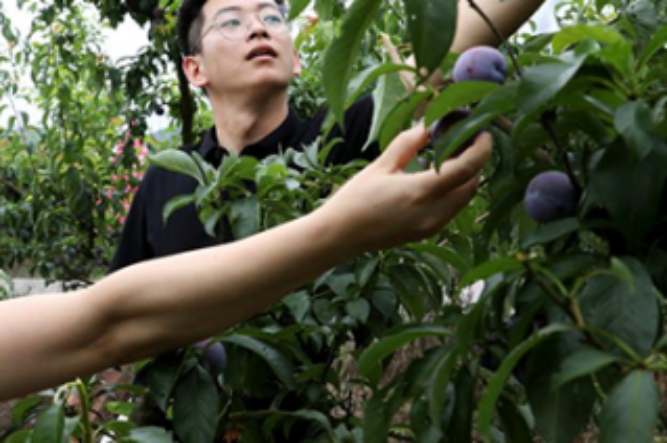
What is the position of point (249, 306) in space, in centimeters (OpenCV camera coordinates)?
(-9, 9, 101)

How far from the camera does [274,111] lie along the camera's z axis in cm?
214

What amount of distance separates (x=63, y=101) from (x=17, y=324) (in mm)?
3458

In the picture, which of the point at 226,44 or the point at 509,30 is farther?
the point at 226,44

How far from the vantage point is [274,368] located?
1.21m

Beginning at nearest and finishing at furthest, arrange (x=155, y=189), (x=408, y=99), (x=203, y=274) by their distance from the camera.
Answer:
(x=408, y=99), (x=203, y=274), (x=155, y=189)

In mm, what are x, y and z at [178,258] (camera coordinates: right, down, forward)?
(-167, 40, 1012)

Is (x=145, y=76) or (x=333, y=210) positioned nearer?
(x=333, y=210)

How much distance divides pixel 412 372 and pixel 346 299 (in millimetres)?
489

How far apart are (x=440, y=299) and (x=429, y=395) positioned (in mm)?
604

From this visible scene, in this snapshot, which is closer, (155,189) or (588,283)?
(588,283)

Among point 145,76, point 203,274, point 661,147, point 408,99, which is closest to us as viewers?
point 661,147

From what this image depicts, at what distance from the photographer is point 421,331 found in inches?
34.8

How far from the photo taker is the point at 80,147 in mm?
4158

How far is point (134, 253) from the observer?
2106 millimetres

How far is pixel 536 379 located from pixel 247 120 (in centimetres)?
147

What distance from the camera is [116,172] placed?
163 inches

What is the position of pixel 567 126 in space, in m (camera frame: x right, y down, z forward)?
(0.18, -0.07, 0.77)

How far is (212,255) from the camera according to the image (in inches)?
39.1

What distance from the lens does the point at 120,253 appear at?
2127 mm

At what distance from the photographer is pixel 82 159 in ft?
13.6

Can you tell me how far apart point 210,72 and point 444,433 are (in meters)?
1.44

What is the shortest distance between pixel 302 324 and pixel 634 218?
0.64 metres
